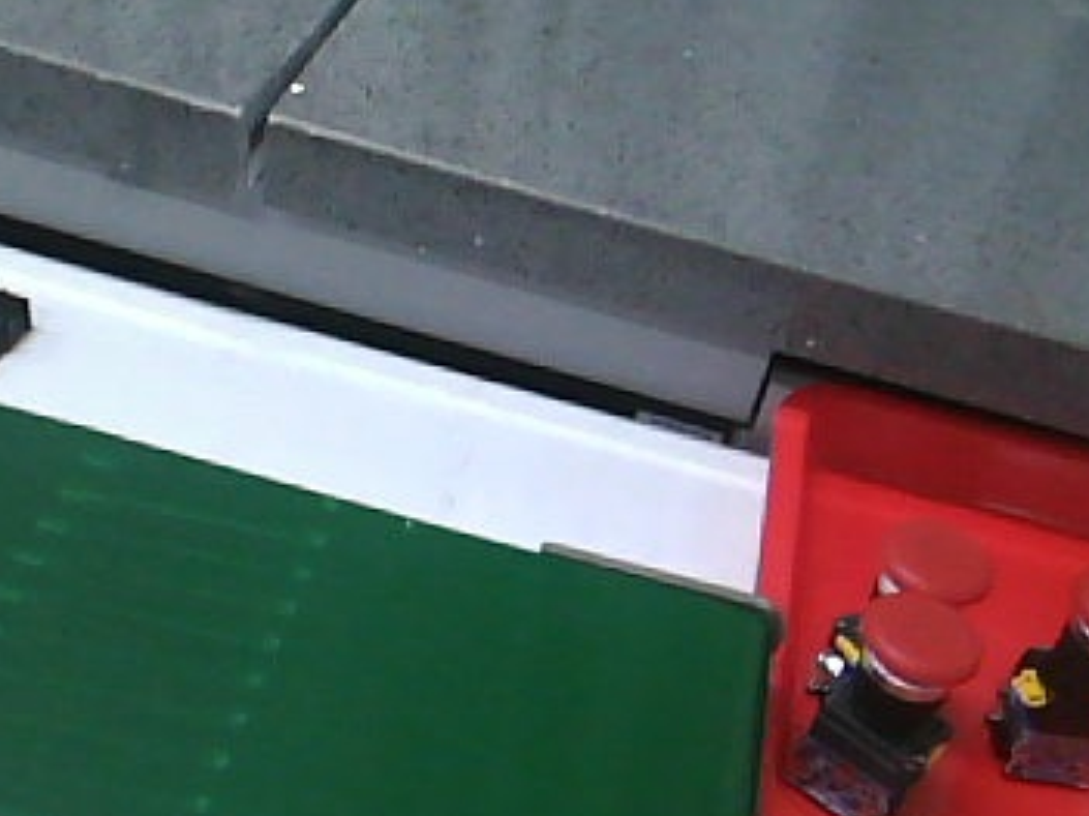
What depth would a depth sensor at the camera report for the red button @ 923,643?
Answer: About 46 cm.
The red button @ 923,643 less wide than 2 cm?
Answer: No.
